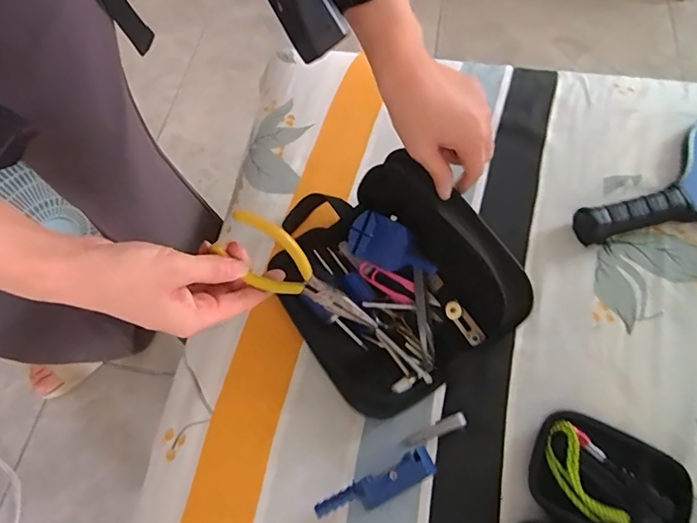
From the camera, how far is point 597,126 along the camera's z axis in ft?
1.895

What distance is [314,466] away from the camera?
1.371 feet

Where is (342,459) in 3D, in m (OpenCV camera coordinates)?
(-0.005, 0.172, 0.415)

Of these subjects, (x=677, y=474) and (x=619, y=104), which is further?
(x=619, y=104)

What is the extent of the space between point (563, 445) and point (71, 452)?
76.1 centimetres

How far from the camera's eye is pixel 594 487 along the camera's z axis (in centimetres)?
39.3

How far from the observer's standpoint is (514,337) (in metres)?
0.464

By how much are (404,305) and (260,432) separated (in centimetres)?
18.0

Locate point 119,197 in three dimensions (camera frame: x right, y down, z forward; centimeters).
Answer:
(-21.2, -5.9, 44.2)

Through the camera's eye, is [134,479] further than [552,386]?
Yes

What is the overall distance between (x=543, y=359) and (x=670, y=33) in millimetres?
1244

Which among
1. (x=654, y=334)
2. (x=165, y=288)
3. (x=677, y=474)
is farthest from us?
(x=654, y=334)

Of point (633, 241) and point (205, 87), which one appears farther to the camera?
point (205, 87)

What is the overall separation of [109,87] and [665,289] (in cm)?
56.1

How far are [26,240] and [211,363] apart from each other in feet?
0.781

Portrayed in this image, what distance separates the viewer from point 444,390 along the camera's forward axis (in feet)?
1.467

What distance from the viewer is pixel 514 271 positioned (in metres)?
0.390

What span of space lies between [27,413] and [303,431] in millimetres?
669

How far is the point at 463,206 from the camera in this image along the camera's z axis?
1.361 ft

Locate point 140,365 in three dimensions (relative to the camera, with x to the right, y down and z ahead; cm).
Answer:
(-36.6, 18.3, 84.1)

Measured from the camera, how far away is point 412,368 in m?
0.436

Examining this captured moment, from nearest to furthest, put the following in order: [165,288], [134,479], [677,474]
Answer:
[165,288], [677,474], [134,479]

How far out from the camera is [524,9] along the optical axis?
1301mm
